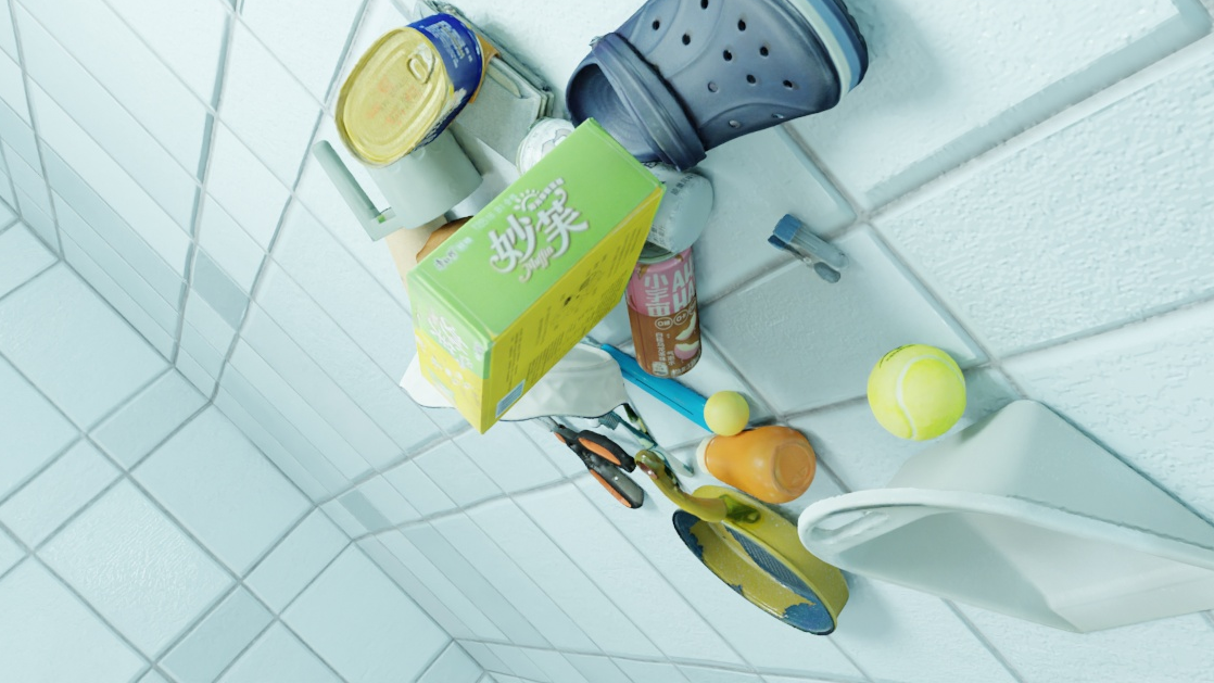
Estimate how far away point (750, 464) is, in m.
0.870
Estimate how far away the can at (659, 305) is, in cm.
80.5
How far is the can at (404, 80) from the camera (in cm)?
76.3
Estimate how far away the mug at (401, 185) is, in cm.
88.6
